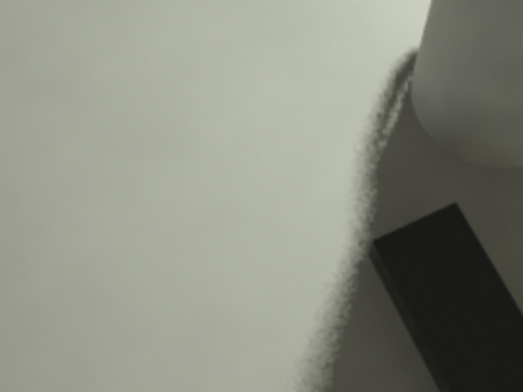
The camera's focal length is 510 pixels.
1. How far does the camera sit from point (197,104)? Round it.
27 cm
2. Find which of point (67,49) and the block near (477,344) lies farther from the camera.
point (67,49)
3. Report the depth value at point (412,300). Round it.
19 cm
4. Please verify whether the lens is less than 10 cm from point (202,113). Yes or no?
no
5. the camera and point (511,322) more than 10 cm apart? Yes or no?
yes
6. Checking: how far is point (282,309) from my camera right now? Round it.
22 cm
